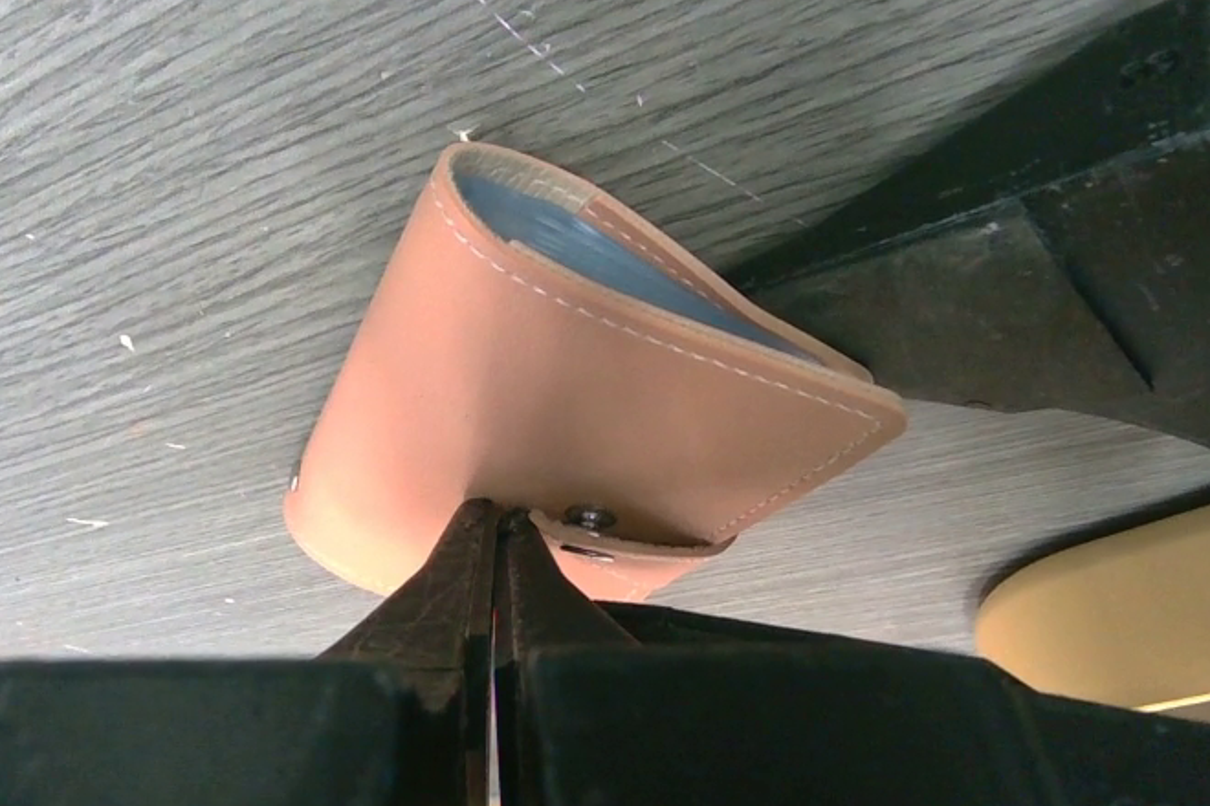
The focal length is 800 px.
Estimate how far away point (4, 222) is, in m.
0.129
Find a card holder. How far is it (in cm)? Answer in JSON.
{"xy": [571, 383], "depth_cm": 11.3}
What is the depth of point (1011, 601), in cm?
19.8
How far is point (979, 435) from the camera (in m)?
0.165
